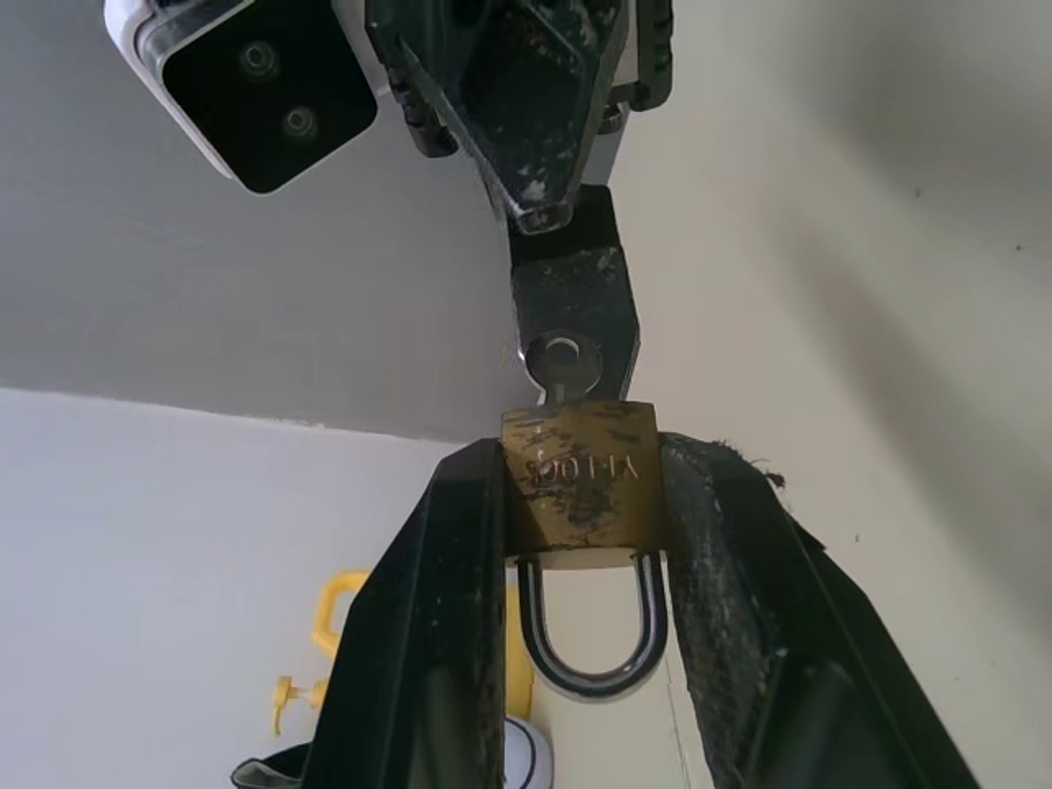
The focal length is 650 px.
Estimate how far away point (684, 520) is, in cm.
8.4
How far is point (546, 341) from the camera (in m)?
0.114
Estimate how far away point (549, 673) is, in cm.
9.6
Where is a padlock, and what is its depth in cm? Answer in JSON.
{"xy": [582, 456], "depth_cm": 9.2}
